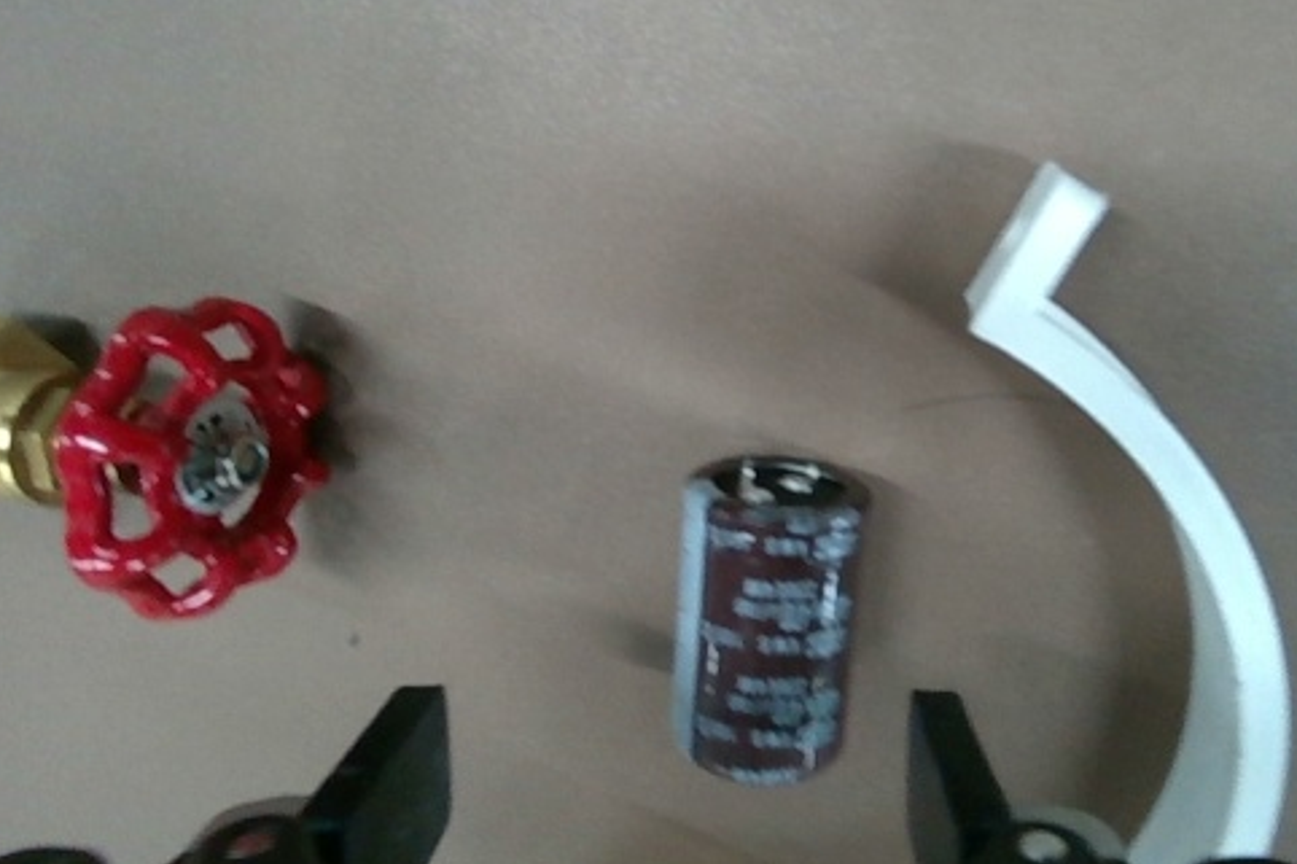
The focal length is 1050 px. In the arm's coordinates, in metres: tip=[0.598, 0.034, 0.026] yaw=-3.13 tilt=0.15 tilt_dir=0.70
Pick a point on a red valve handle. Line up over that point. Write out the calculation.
Red valve handle: pixel (119, 440)
Spot straight below the gripper: (679, 753)
Gap right in the picture ≈ -0.073 m
Gap up in the picture ≈ 0.057 m
Picture right, in the arm's axes = (cos(yaw), sin(yaw)) = (cos(-3.13), sin(-3.13)) = (-1.000, -0.012)
Picture up, in the arm's axes = (-sin(yaw), cos(yaw)) = (0.012, -1.000)
Move = gap right × picture right + gap up × picture up = -0.073 × (-1.000, -0.012) + 0.057 × (0.012, -1.000) = (0.074, -0.056) m
Target = tip + move = (0.598, 0.034) + (0.074, -0.056) = (0.672, -0.022) m
Distance to move = √(0.074² + (-0.056)²) = 0.093 m
Lined up before moving (within 0.02 m)? 0.093 ≥ 0.02, so no
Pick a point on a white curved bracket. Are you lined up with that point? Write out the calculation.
White curved bracket: pixel (1220, 806)
Spot straight below the gripper: (679, 753)
Gap right in the picture ≈ 0.086 m
Gap up in the picture ≈ -0.009 m
Picture right, in the arm's axes = (cos(yaw), sin(yaw)) = (cos(-3.13), sin(-3.13)) = (-1.000, -0.012)
Picture up, in the arm's axes = (-sin(yaw), cos(yaw)) = (0.012, -1.000)
Move = gap right × picture right + gap up × picture up = 0.086 × (-1.000, -0.012) + (-0.009) × (0.012, -1.000) = (-0.086, 0.008) m
Target = tip + move = (0.598, 0.034) + (-0.086, 0.008) = (0.512, 0.042) m
Distance to move = √((-0.086)² + 0.008²) = 0.086 m
Lined up (within 0.02 m)? 0.086 ≥ 0.02, so no
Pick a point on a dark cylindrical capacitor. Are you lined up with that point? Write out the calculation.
Dark cylindrical capacitor: pixel (770, 520)
Spot straight below the gripper: (679, 753)
Gap right in the picture ≈ 0.015 m
Gap up in the picture ≈ 0.040 m
Picture right, in the arm's axes = (cos(yaw), sin(yaw)) = (cos(-3.13), sin(-3.13)) = (-1.000, -0.012)
Picture up, in the arm's axes = (-sin(yaw), cos(yaw)) = (0.012, -1.000)
Move = gap right × picture right + gap up × picture up = 0.015 × (-1.000, -0.012) + 0.040 × (0.012, -1.000) = (-0.015, -0.040) m
Target = tip + move = (0.598, 0.034) + (-0.015, -0.040) = (0.583, -0.006) m
Distance to move = √((-0.015)² + (-0.040)²) = 0.043 m
Lined up (within 0.02 m)? 0.043 ≥ 0.02, so no
